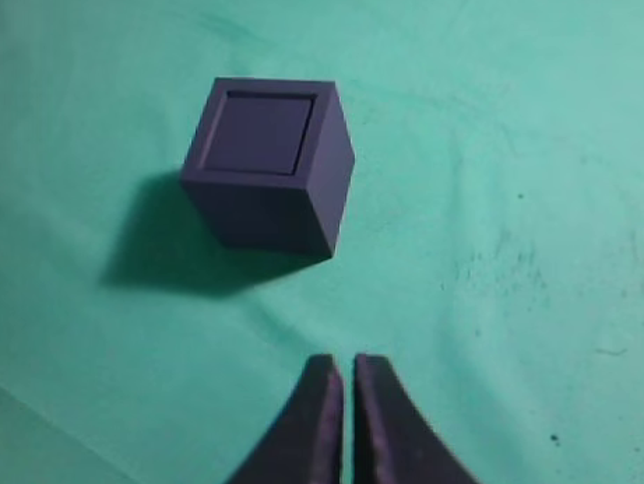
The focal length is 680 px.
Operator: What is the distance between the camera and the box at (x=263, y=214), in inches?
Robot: around 16.8 in
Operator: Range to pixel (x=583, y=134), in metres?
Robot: around 0.464 m
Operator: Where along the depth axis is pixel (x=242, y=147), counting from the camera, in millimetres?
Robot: around 416 mm
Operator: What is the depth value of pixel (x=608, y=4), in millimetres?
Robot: around 514 mm
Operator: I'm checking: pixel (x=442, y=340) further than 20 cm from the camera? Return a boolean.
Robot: true
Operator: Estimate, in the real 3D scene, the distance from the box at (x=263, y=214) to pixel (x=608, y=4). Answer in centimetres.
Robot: around 31.8 cm
